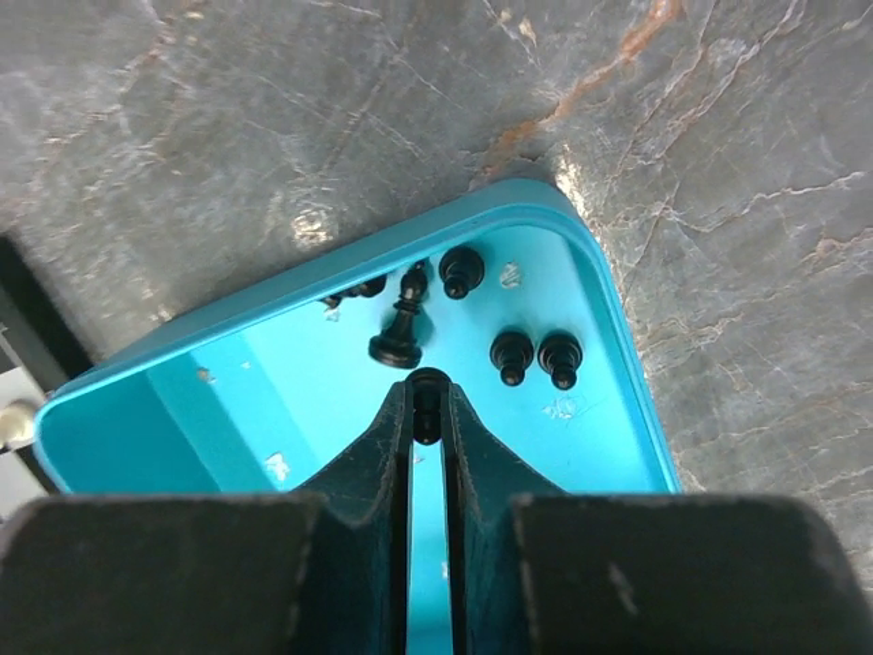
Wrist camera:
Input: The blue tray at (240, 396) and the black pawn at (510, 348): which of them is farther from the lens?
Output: blue tray
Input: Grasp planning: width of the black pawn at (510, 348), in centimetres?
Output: 1.5
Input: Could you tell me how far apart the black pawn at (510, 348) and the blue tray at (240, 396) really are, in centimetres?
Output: 11.3
